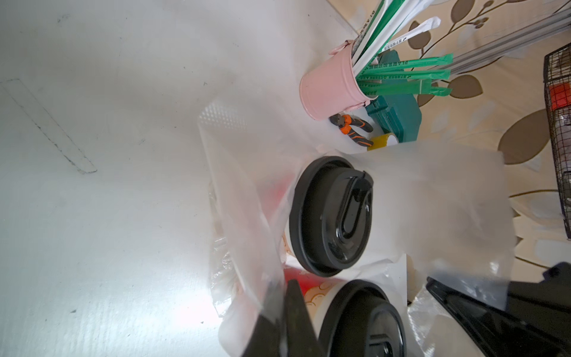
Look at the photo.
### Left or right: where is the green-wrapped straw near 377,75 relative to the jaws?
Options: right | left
right

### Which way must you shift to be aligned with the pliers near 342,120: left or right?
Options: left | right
right

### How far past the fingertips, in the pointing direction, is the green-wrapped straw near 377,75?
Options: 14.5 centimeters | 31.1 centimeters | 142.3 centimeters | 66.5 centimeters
31.1 centimeters

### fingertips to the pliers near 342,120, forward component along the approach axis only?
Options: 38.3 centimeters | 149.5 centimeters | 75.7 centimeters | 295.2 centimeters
38.3 centimeters

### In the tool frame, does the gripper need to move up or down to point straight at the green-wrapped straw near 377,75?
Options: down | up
up

